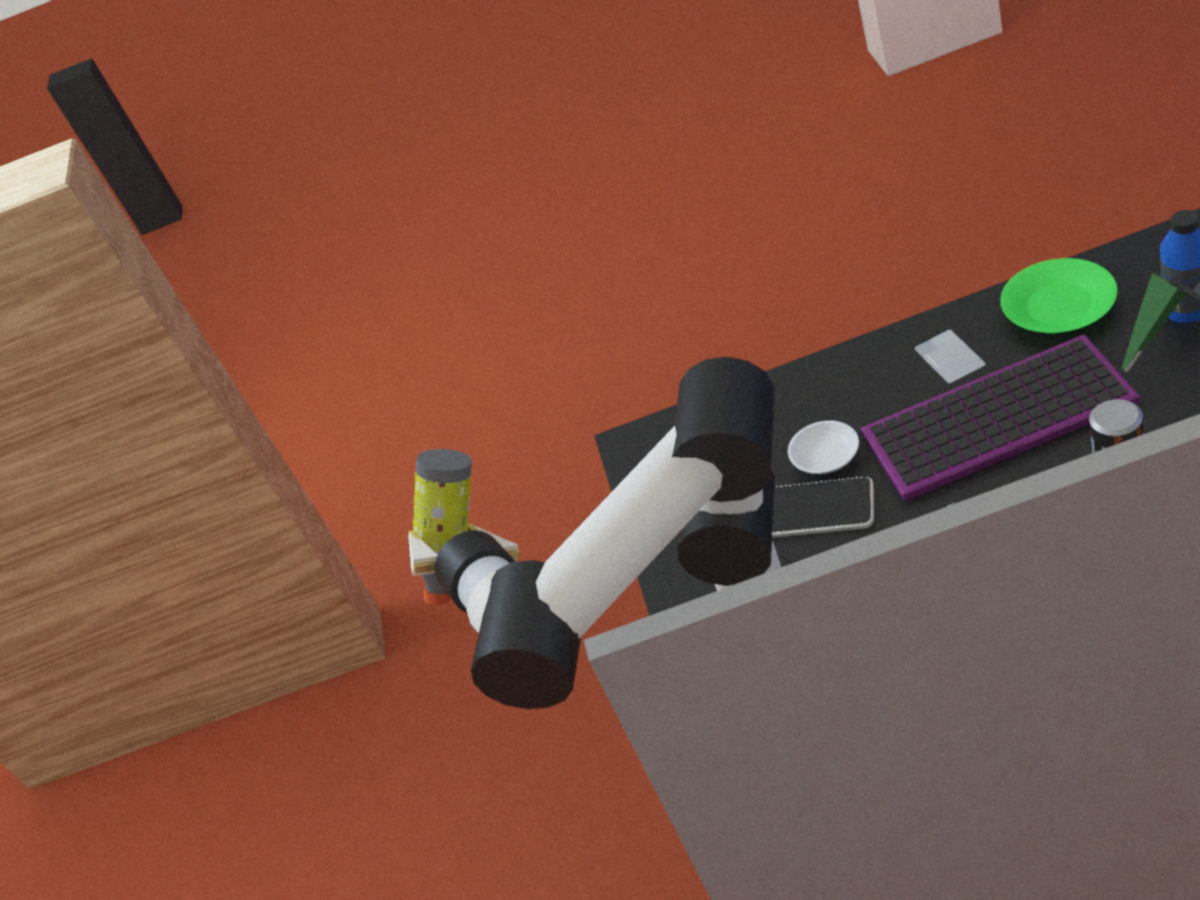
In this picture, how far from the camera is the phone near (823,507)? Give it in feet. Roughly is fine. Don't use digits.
Six feet.
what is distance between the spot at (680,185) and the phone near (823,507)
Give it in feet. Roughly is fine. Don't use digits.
Six feet.
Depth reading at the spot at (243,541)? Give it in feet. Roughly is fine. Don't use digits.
Eight feet.
